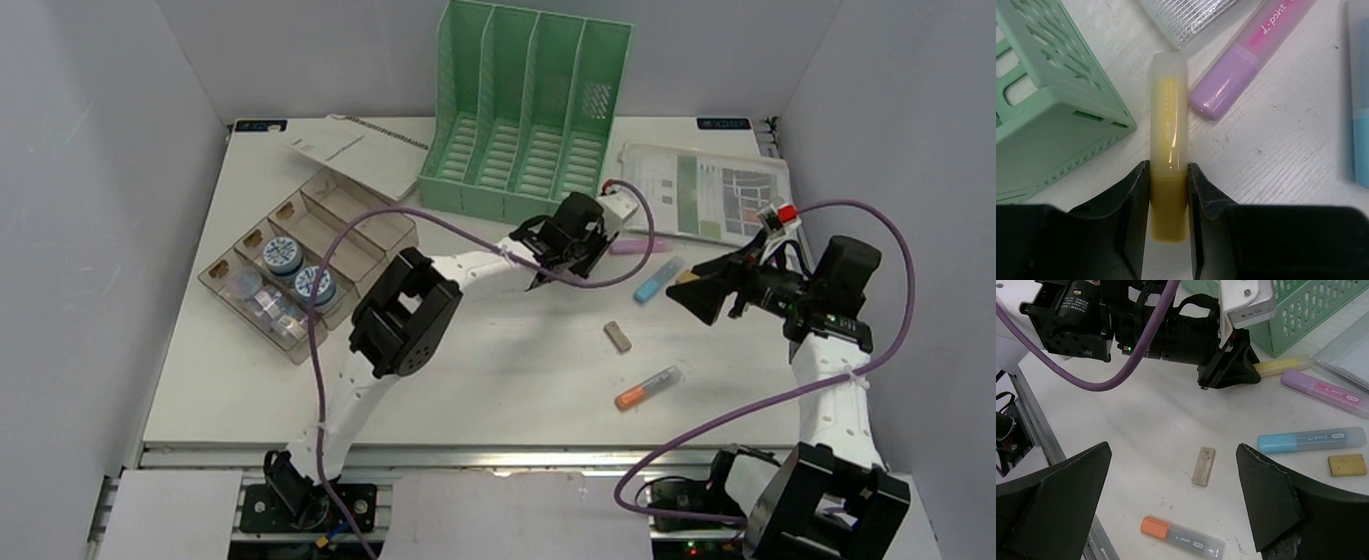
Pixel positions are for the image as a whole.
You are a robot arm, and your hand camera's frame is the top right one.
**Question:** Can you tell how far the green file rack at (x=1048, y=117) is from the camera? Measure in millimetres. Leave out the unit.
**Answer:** 74

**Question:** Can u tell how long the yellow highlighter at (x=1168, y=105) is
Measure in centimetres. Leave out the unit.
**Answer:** 11.6

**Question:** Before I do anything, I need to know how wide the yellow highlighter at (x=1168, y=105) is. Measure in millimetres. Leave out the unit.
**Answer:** 22

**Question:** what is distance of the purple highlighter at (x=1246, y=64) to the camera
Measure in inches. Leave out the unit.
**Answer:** 5.3

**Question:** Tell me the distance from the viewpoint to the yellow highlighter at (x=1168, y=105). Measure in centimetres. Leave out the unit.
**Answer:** 13.8

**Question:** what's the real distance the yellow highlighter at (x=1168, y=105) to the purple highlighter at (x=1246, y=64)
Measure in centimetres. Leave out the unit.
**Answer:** 5.2

